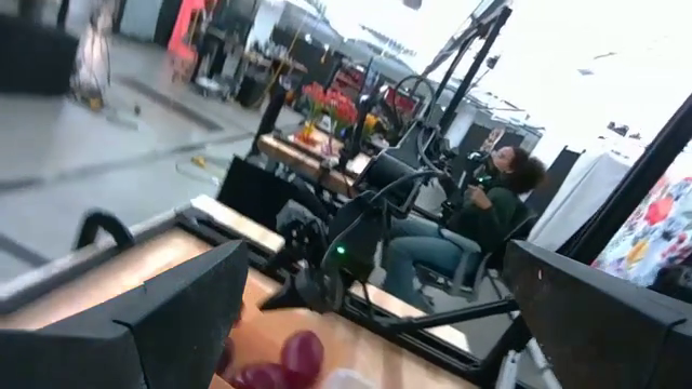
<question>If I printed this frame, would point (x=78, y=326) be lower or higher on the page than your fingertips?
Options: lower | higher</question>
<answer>lower</answer>
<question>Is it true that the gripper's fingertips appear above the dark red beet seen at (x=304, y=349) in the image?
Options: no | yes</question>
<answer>yes</answer>
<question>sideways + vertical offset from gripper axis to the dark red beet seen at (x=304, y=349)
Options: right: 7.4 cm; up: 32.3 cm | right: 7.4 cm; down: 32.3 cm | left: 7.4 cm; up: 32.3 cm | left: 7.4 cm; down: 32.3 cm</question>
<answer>left: 7.4 cm; down: 32.3 cm</answer>
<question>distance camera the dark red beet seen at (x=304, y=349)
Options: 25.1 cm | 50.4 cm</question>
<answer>50.4 cm</answer>
